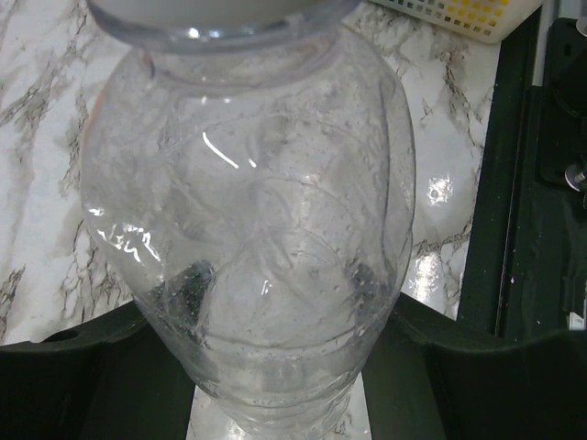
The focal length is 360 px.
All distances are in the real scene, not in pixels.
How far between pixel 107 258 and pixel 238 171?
142 millimetres

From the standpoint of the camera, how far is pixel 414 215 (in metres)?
0.322

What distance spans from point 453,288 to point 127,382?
0.279m

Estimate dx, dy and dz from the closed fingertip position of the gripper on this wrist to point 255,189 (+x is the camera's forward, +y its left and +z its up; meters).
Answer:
(0.179, 0.031, 0.051)

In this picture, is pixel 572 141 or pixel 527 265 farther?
pixel 572 141

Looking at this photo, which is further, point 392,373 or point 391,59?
point 391,59

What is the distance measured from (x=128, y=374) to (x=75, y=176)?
34.0cm

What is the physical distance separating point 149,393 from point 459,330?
76 mm

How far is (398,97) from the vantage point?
0.369m

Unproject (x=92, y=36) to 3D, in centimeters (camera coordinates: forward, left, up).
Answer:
(41.7, 23.9, 22.1)

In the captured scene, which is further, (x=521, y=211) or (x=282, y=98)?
(x=282, y=98)

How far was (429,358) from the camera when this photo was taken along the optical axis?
65 mm

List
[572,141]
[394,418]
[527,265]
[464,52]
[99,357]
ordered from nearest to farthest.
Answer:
[99,357], [394,418], [527,265], [572,141], [464,52]

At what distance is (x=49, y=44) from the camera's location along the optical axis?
41.6cm

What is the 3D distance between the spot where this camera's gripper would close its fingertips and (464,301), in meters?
0.214

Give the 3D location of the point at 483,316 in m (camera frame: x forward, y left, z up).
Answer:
(0.294, -0.155, -0.076)

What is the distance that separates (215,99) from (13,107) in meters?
0.227

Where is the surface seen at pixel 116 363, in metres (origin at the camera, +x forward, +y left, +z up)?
(0.073, 0.037, -0.028)

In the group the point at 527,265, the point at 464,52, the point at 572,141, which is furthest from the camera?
the point at 464,52

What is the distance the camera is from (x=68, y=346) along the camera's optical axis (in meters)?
0.065

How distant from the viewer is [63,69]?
0.402 meters

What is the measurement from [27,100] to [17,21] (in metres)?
0.124

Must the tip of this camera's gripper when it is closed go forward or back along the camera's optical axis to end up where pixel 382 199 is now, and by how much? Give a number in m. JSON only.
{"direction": "forward", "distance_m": 0.184}

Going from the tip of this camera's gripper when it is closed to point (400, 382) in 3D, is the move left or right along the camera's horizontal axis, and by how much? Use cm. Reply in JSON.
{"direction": "right", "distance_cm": 3.1}

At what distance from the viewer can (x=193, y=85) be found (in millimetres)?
369

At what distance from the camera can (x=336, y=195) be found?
32.7 cm

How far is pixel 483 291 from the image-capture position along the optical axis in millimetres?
301
